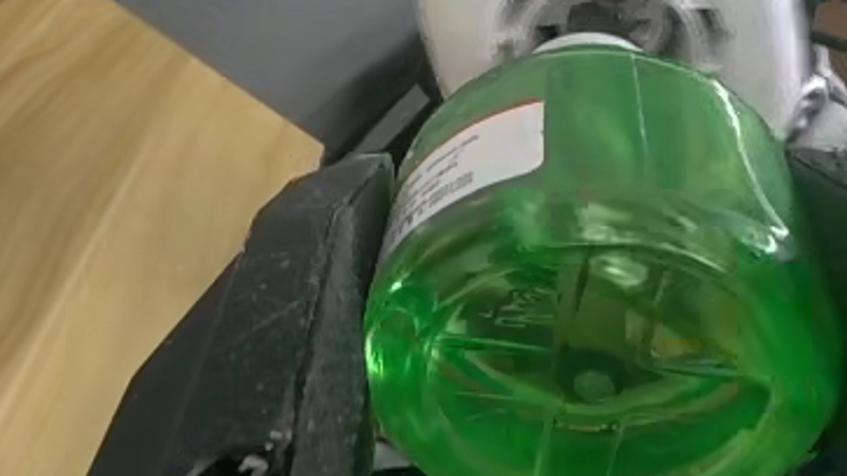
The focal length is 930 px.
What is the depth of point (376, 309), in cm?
8.0
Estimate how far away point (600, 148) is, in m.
0.083
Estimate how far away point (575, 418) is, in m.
0.085
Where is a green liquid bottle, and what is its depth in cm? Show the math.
Pixel: (603, 341)
Edges: (370, 361), (795, 229)
Size in pixels = √((795 − 370)² + (361 − 229)²) = 445 px
True size ≈ 3.9 cm
Depth = focal length × true size ÷ size in pixels = 930 × 3.9 ÷ 445 = 8.2 cm
